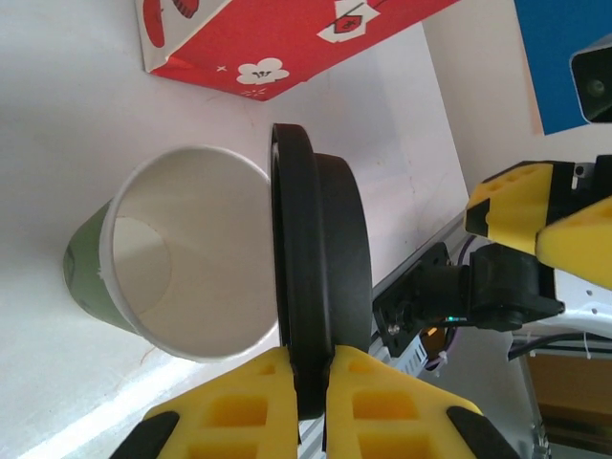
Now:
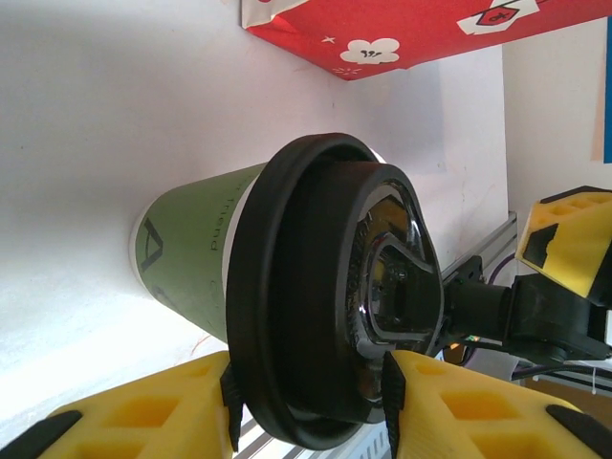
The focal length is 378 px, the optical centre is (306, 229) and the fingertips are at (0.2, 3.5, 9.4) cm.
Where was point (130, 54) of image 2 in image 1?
[41, 110]
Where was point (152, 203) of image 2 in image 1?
[74, 233]
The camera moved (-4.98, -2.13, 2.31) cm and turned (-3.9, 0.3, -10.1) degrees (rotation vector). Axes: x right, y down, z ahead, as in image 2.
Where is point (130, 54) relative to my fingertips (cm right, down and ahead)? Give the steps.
Match in image 1: (41, 110)
Lens distortion: small
Corrected for the turn = (41, 110) rotated by (3.9, -0.3, 10.1) degrees = (59, 34)
Shift in x = 59 - 130 = -71 px
Pixels from centre = 59 - 306 = -247 px
Depth = (focal length · move right - pixels from centre · move ahead) / shift = (378 · (-4.98) - (-247) · 2.31) / (-71) = (-1882.44 - (-570.57)) / (-71) = -1311.87 / (-71) = 18.5 cm
Right of the camera = (x - centre x) · depth / focal length = (130 - 306) · 18.5 / 378 = -8.6 cm
Down from the camera = (y - centre y) · depth / focal length = (54 - 229) · 18.5 / 378 = -8.6 cm
From the fingertips = (right, down, depth) - fingertips = (-8.6, -8.6, 18.5) - (0.2, 3.5, 9.4) = (-8.8, -12.1, 9.1) cm
Between the fingers? no
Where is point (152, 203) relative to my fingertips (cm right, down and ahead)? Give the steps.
Match in image 1: (74, 233)
Lens distortion: small
Corrected for the turn = (74, 233) rotated by (3.9, -0.3, 10.1) degrees = (75, 166)
Shift in x = 75 - 152 = -77 px
Pixels from centre = 75 - 306 = -231 px
Depth = (focal length · move right - pixels from centre · move ahead) / shift = (378 · (-4.98) - (-231) · 2.31) / (-77) = (-1882.44 - (-533.61)) / (-77) = -1348.83 / (-77) = 17.5 cm
Right of the camera = (x - centre x) · depth / focal length = (152 - 306) · 17.5 / 378 = -7.1 cm
Down from the camera = (y - centre y) · depth / focal length = (203 - 229) · 17.5 / 378 = -1.2 cm
From the fingertips = (right, down, depth) - fingertips = (-7.1, -1.2, 17.5) - (0.2, 3.5, 9.4) = (-7.3, -4.7, 8.1) cm
Between the fingers? no
